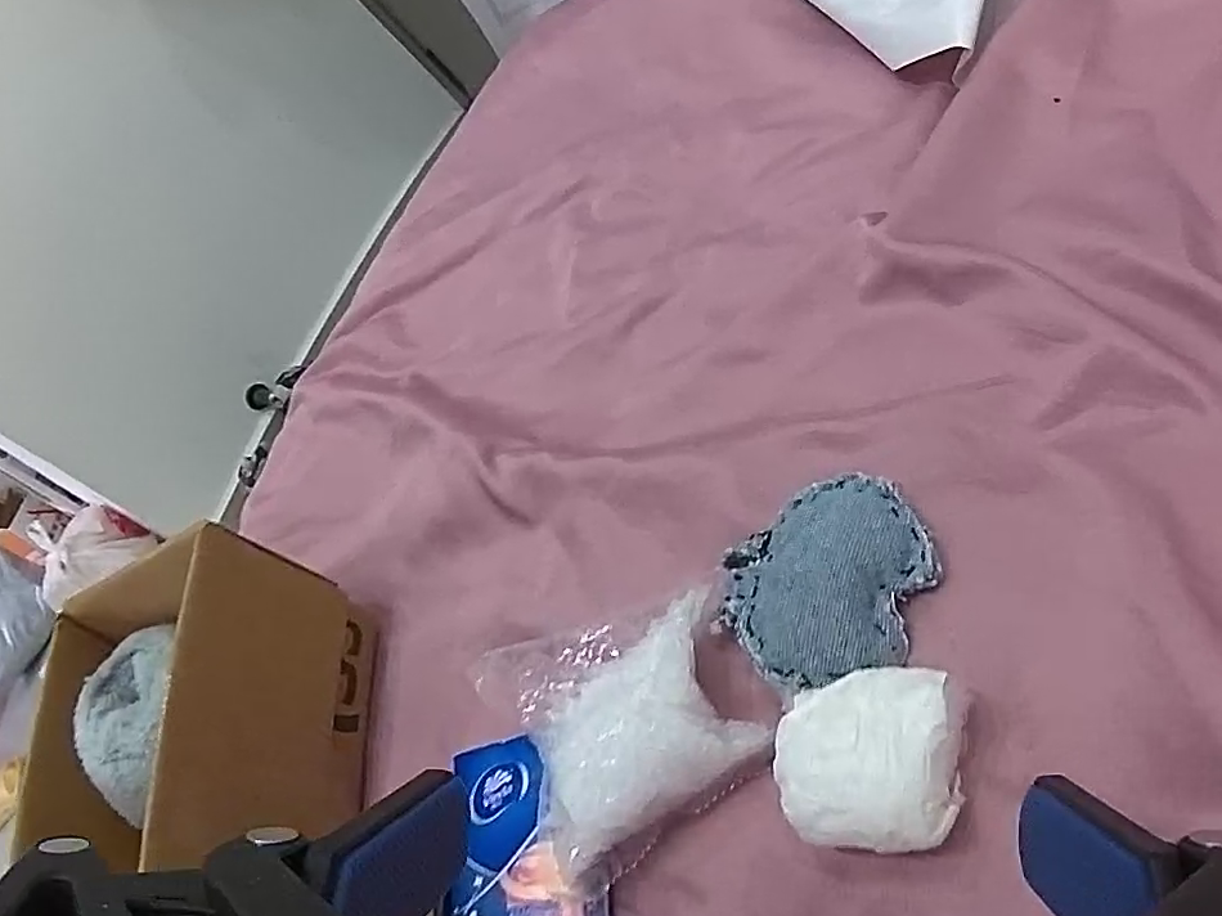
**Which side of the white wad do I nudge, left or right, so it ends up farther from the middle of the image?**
left

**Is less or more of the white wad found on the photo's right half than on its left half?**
more

